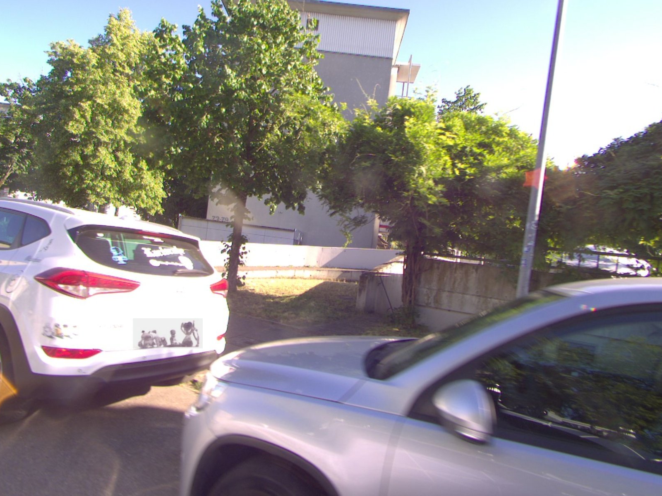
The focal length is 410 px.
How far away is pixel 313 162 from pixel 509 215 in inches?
152

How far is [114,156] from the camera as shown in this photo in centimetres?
1936

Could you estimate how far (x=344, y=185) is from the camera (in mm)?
9881

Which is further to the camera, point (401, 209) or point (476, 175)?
point (401, 209)

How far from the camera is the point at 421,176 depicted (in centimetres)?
708

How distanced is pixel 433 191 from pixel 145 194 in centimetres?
1574

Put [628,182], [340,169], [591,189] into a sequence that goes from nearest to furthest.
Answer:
[628,182]
[591,189]
[340,169]

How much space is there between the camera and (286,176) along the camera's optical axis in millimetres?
10146

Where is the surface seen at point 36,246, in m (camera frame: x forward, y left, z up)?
(3.06, 2.23, 0.01)

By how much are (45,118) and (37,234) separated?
728 inches

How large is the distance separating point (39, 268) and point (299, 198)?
7.73 metres

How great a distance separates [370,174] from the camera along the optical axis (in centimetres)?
762

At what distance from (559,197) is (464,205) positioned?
76.1 inches

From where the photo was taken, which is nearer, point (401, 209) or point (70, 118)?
point (401, 209)

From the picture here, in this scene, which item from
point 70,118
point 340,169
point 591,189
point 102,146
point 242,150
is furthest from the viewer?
point 102,146

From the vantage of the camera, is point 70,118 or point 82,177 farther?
point 82,177

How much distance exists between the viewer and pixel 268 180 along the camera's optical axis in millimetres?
11229

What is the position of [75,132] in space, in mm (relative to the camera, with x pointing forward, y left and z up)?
(15351, 9623, 4185)

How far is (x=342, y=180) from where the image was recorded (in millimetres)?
9118

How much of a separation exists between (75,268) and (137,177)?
65.1 feet

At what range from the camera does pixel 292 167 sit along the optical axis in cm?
977

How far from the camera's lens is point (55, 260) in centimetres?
291

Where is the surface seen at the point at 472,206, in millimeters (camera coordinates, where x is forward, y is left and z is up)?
(7998, -2751, 771)
